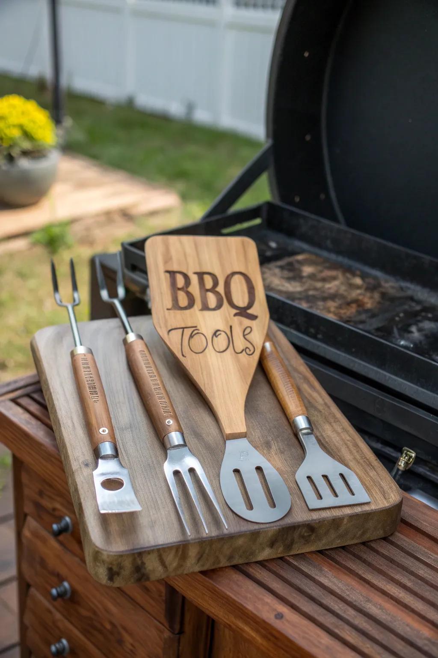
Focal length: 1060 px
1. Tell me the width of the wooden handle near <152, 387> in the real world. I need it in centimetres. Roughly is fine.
That'd be about 3 cm.
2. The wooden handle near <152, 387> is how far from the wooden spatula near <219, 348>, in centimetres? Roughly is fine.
The distance is about 11 cm.
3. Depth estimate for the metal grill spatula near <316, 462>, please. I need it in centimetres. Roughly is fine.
It's about 118 cm away.
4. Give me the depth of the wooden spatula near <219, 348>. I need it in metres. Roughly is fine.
Looks like 1.30 m.
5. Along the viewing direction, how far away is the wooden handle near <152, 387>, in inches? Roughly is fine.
It's about 49 in away.
